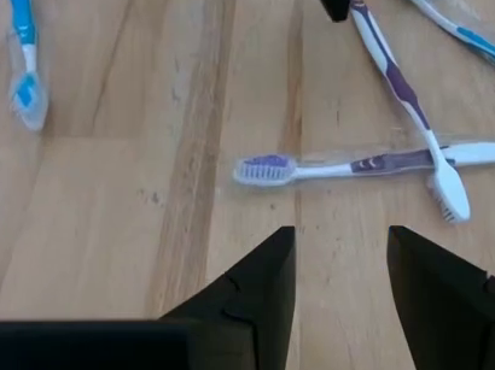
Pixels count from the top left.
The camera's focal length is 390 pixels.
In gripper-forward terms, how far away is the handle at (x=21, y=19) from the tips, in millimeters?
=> 162 millimeters
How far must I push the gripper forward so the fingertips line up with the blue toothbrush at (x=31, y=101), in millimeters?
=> 108 millimeters
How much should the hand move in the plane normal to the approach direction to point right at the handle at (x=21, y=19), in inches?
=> left by 7.3 inches and up by 2.4 inches
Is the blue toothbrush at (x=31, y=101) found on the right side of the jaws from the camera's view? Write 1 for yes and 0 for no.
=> 0
